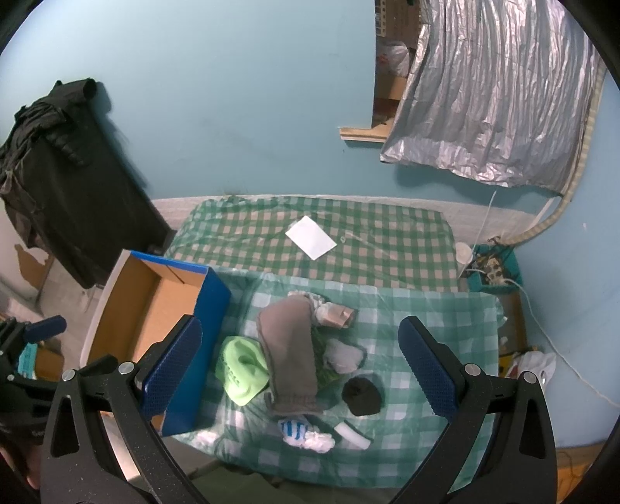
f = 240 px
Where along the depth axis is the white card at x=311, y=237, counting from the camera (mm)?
roughly 922 millimetres
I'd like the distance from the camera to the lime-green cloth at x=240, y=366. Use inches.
roughly 13.9 inches
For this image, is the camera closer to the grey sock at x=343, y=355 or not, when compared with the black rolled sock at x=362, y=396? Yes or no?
no
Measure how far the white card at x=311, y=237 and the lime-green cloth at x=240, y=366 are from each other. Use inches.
roughly 25.0 inches
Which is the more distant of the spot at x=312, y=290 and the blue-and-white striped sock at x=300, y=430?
the spot at x=312, y=290
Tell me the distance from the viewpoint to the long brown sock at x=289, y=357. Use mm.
roughly 344 millimetres
